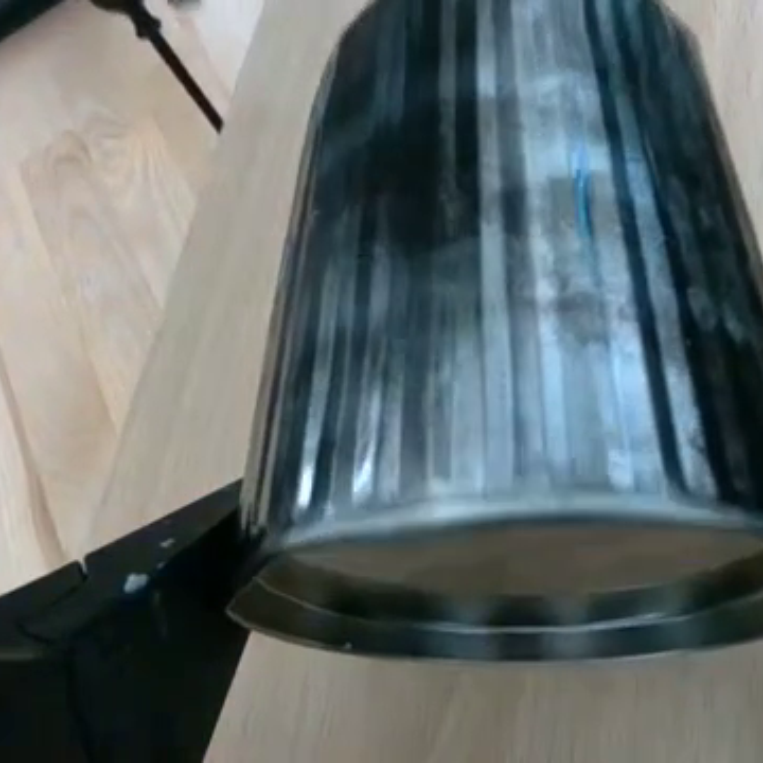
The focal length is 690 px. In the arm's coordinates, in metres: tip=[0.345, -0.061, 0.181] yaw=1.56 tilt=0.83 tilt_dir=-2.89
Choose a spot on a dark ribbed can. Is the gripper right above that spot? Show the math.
Dark ribbed can: at (539, 497)
Spot straight below the gripper: (508, 504)
Error right in the image ≈ 0.011 m
Error up in the image ≈ -0.012 m
Image right, in the arm's axes = (cos(yaw), sin(yaw)) = (cos(1.56), sin(1.56)) = (0.011, 1.000)
Image up, in the arm's axes = (-sin(yaw), cos(yaw)) = (-1.000, 0.011)
Move = error right × image right + error up × image up = 0.011 × (0.011, 1.000) + (-0.012) × (-1.000, 0.011) = (0.012, 0.011) m
Goal = tip + move = (0.345, -0.061) + (0.012, 0.011) = (0.357, -0.050) m
Length of the move = √(0.012² + 0.011²) = 0.016 m
Lined up (within 0.02 m)? 0.016 < 0.02, so yes
